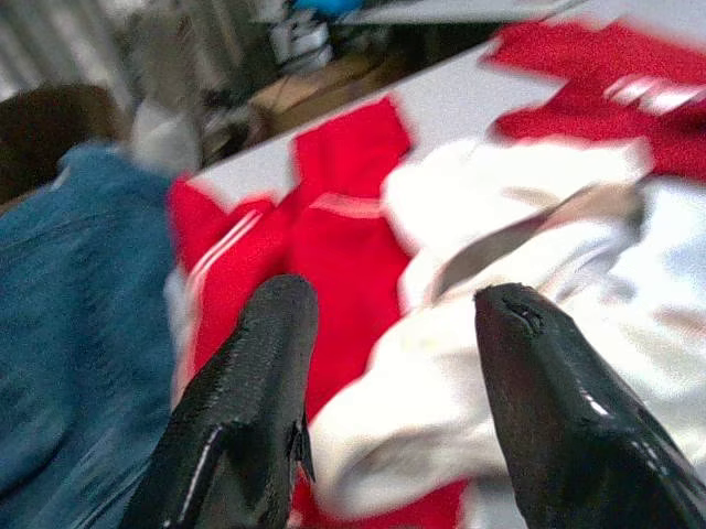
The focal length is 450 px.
how far away is point (631, 96) from point (353, 116)
Give it in centimetres. No need to be exact.
Roughly 32 cm.
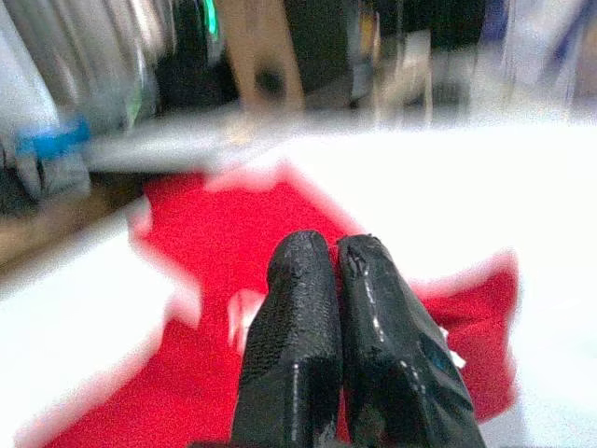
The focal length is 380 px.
how far away is point (455, 240) from point (316, 97)
Give it in centimetres. No need to be exact.
Roughly 66 cm.
